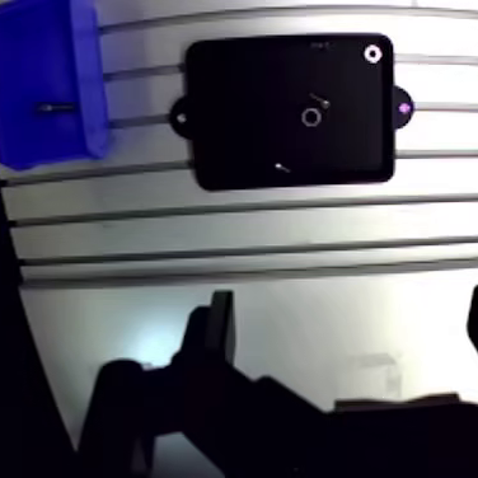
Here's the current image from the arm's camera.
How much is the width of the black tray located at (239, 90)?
0.151 meters.
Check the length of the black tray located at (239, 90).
0.241 meters.
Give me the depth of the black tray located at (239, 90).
0.462 meters.
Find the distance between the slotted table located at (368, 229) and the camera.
0.521 meters.
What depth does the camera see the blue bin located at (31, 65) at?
0.448 meters.
